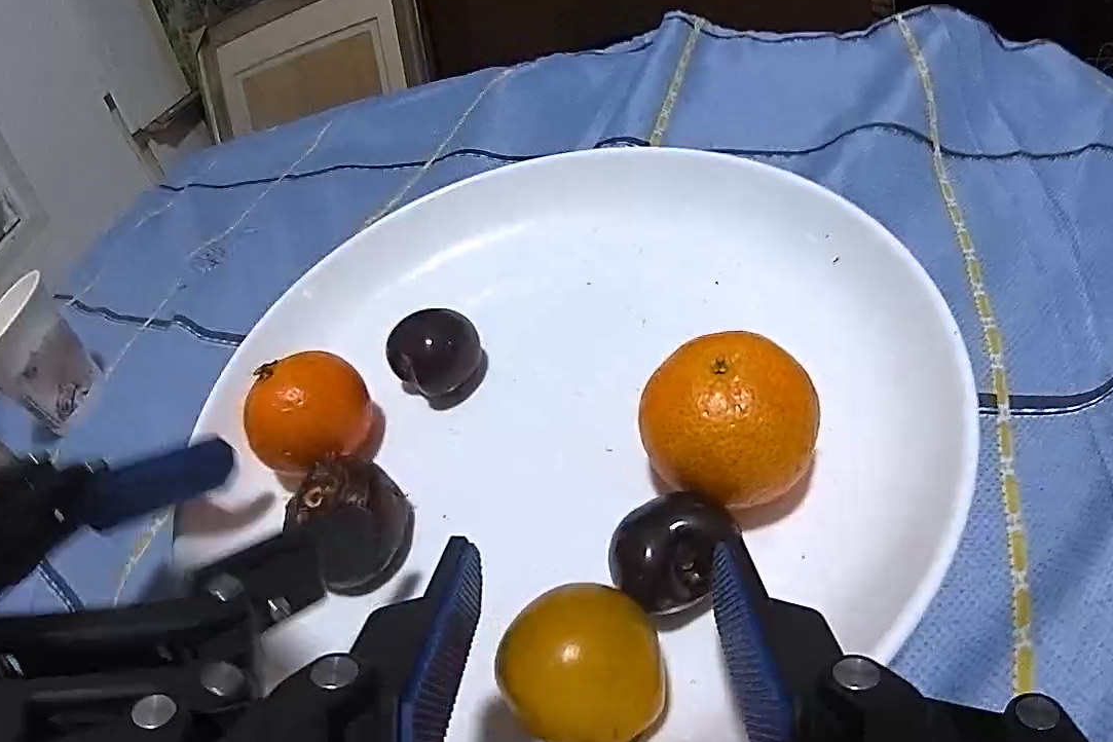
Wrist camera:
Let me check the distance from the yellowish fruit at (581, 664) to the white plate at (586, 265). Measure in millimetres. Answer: About 174 mm, straight-line.
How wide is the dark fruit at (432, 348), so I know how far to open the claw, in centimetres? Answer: 3.2 cm or so.
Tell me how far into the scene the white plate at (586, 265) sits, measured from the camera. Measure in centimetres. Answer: It's 25.6 cm away.
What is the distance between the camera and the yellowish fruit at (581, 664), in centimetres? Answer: It's about 11.9 cm away.
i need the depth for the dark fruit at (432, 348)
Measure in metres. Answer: I'd estimate 0.212 m.
